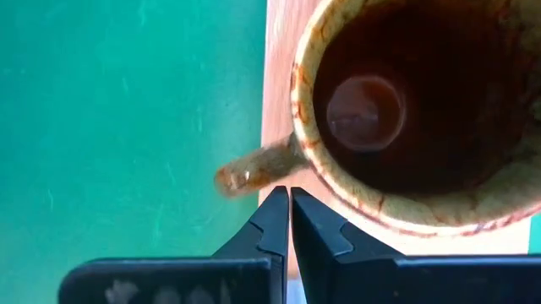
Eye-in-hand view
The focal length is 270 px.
The 3D distance between the point at (266, 211) and the point at (423, 105) comes to 5.6 inches.
From the point at (118, 190) to the point at (181, 36) it is 6.2 inches.
Out of the point at (266, 211) and the point at (423, 105), closest to the camera is the point at (266, 211).
In this image, the depth of the point at (181, 36) is roughly 10.0 inches.
Along the camera's viewing axis, the point at (343, 75) is 7.6 inches out.
The camera is separated from the point at (481, 97) by 5.1 inches.
In camera coordinates, the point at (118, 190) has a depth of 10.4 inches.
